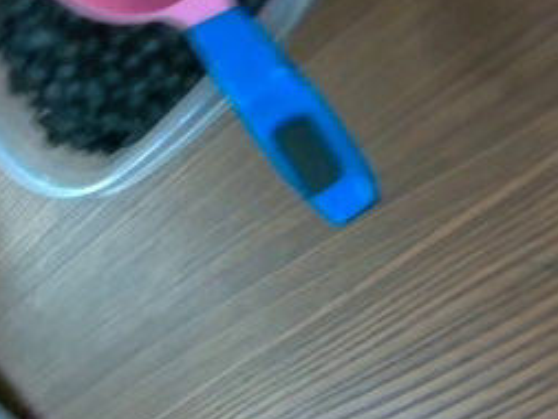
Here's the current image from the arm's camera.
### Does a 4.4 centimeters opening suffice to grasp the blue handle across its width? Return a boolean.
true

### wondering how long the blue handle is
The estimate for the length of the blue handle is 8.1 centimeters.

